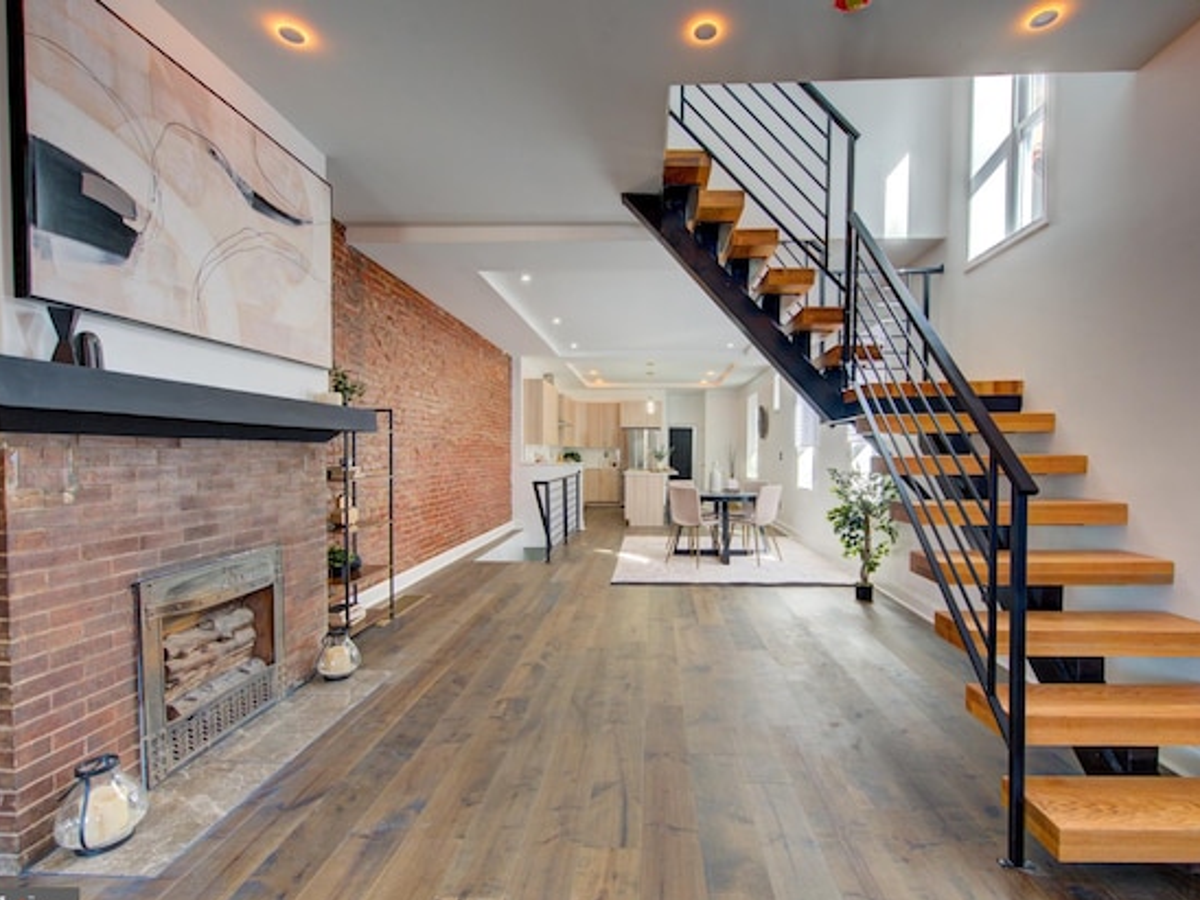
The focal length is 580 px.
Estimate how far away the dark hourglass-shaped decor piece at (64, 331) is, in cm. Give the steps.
Endpoints: (62, 305), (65, 364)
True span ≈ 16.5 cm
Span in pixels = √((65 - 62)² + (364 - 305)²) = 59 px
Distance = focal length × true span / span in pixels = 580 × 16.5 / 59 = 162.2 cm
